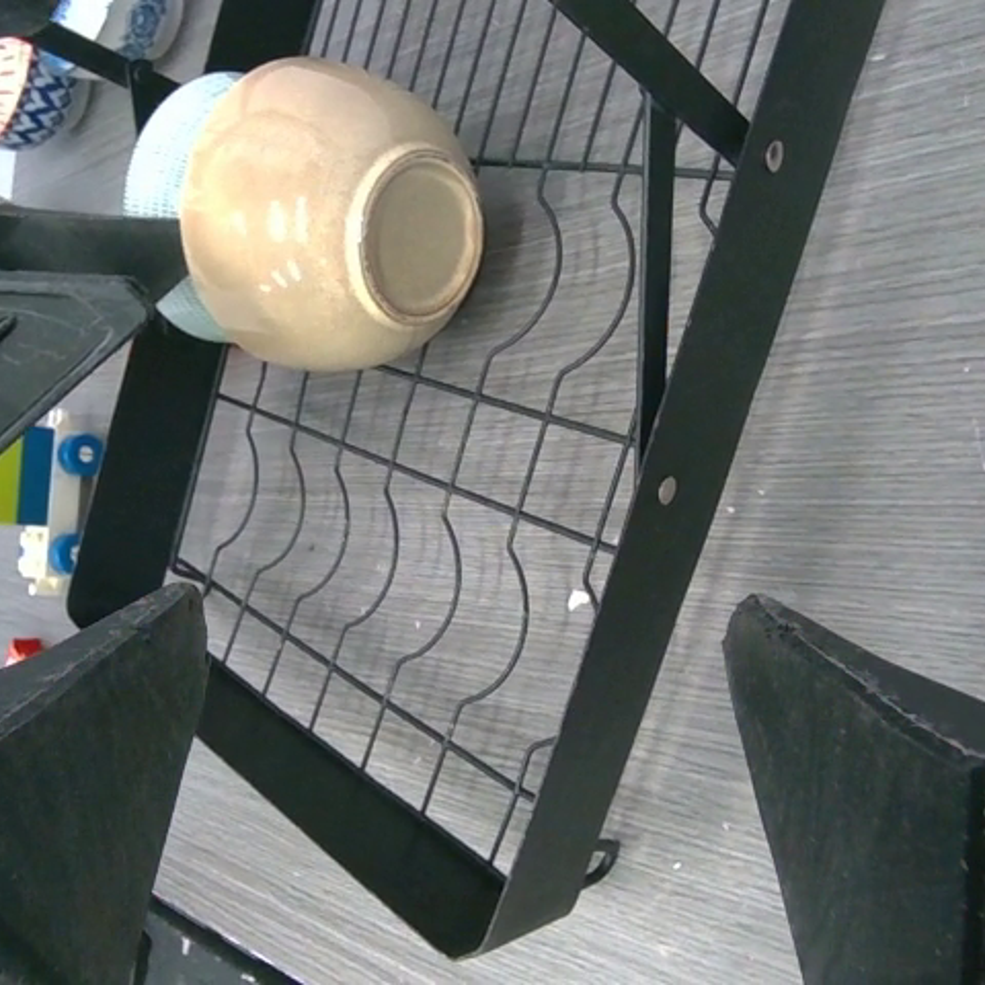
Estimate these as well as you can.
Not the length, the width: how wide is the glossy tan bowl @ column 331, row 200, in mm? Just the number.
105
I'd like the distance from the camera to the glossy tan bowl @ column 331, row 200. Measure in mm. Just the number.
278
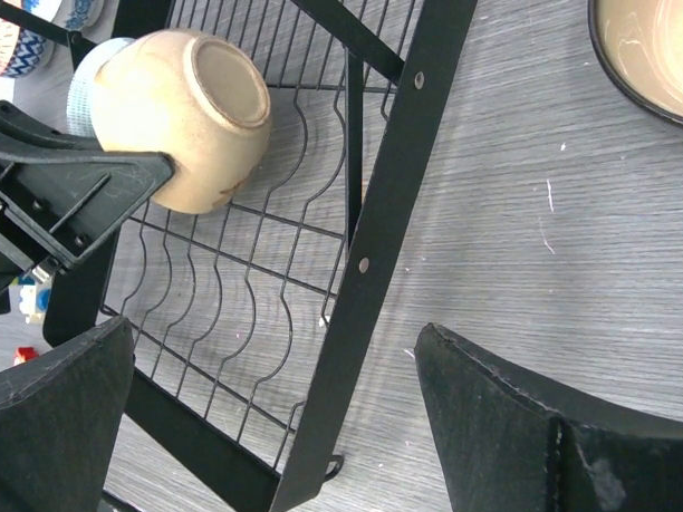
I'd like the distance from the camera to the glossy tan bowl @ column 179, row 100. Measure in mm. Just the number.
255
